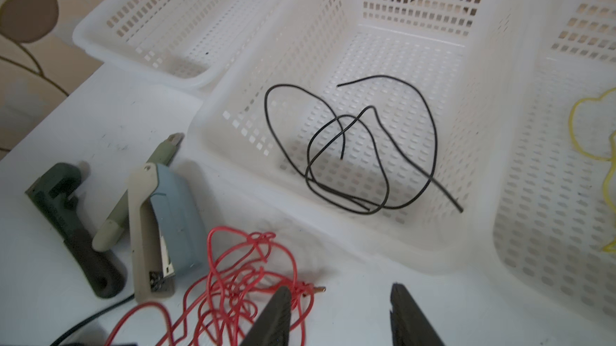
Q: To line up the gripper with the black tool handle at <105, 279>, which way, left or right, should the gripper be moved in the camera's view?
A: left
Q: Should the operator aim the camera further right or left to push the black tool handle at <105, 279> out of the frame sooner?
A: right
